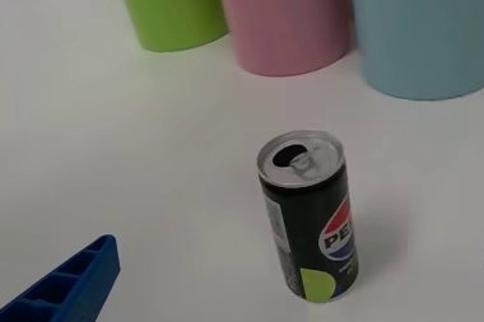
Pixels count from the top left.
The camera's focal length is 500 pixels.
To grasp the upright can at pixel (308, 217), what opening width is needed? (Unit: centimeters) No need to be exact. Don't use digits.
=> Five centimetres
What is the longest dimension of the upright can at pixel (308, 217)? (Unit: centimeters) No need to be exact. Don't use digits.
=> Eleven centimetres
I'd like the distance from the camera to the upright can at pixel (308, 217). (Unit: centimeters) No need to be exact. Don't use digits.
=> Twenty-nine centimetres
